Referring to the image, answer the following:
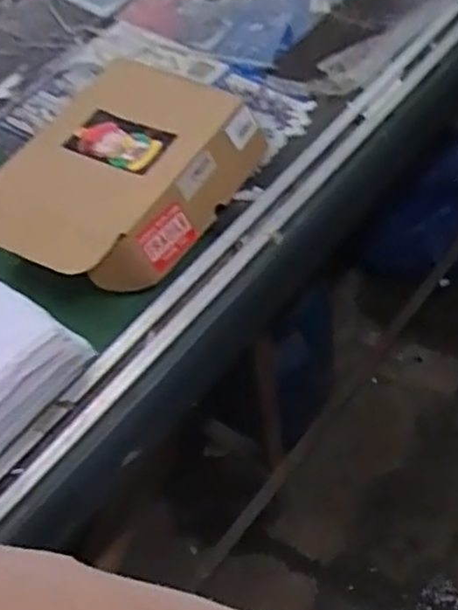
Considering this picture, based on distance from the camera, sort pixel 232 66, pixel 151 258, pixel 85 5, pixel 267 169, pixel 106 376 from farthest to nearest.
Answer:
1. pixel 85 5
2. pixel 232 66
3. pixel 267 169
4. pixel 151 258
5. pixel 106 376

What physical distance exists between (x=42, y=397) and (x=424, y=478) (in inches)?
41.48

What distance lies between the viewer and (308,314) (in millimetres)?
1302

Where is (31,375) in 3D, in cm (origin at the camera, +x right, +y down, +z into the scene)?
(-20.0, 7.6, 74.6)

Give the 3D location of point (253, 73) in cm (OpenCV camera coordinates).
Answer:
(4.2, -32.4, 110.7)

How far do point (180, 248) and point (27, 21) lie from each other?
537 mm

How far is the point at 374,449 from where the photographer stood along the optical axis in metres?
1.559

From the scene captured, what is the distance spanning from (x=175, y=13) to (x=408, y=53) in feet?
1.306

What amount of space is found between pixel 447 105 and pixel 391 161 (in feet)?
0.532

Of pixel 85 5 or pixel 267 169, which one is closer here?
pixel 267 169

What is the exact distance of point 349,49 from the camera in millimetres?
1142

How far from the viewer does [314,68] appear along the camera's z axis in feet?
3.681

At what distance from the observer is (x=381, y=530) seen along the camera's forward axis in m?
1.435

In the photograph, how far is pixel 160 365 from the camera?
2.597ft

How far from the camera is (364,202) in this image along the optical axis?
1042mm

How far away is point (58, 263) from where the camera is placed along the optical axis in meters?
0.902

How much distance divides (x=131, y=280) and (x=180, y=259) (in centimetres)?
6.5

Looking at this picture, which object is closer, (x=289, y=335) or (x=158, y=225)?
(x=158, y=225)

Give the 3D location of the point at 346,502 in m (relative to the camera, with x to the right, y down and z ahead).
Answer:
(0.254, 0.427, 1.456)

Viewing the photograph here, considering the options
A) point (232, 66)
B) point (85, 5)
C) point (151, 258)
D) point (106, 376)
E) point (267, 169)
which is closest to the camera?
point (106, 376)

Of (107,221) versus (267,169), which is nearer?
(107,221)

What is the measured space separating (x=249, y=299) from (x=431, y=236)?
123.7 cm

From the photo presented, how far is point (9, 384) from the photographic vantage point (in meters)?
0.726
